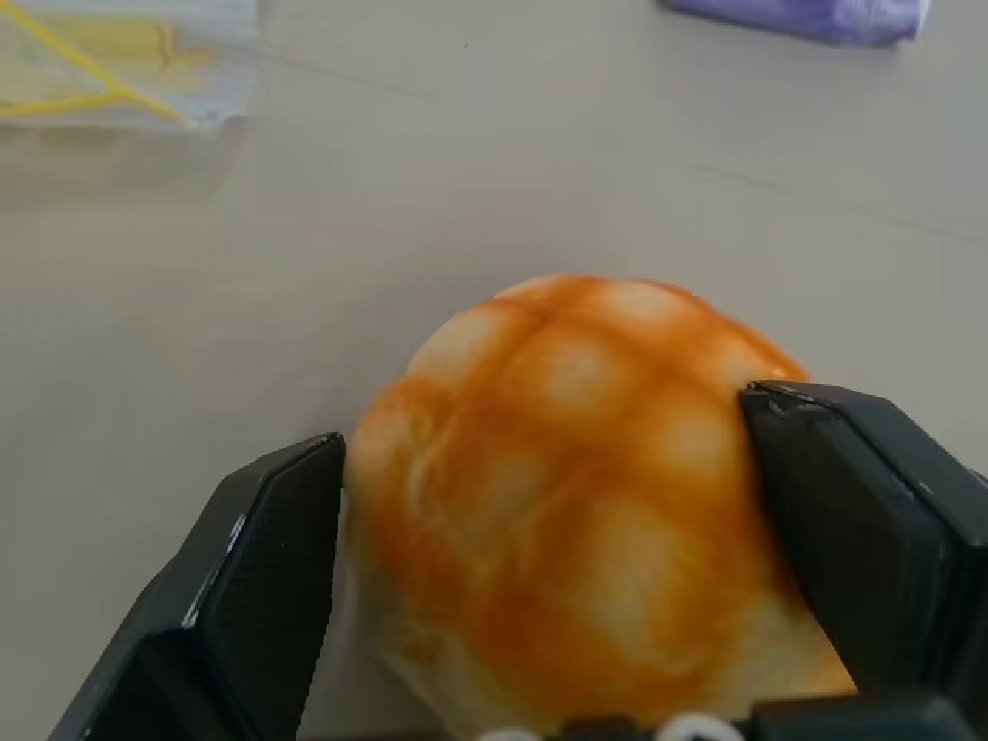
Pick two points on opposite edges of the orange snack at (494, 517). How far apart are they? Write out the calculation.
Actual size: about 5.7 cm
Endpoints: (350, 538), (756, 479)
Size in the image = sqrt((756 - 350)^2 + (538 - 479)^2) = 410 px
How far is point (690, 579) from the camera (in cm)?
7.8
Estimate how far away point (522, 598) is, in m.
0.078
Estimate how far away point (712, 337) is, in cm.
8.8
